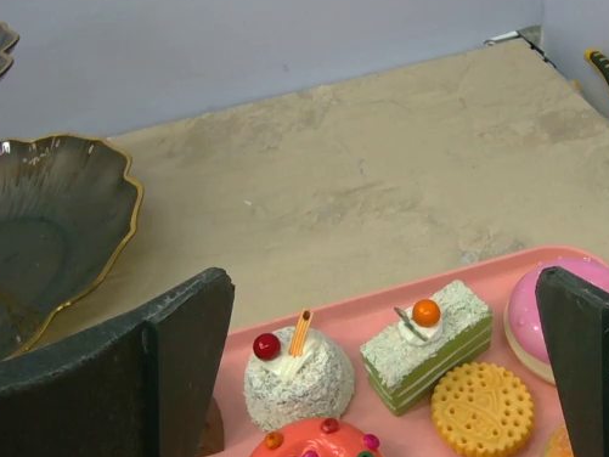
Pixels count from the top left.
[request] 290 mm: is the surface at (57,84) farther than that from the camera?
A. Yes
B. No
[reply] A
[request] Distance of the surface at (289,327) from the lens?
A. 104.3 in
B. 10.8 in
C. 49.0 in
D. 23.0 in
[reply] B
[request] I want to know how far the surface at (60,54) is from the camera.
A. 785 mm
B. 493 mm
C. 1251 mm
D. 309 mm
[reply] B
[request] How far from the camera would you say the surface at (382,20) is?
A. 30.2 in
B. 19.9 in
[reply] B
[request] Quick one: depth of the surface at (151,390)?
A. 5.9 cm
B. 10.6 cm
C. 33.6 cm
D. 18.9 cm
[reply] B
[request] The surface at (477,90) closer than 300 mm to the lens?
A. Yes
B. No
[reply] B
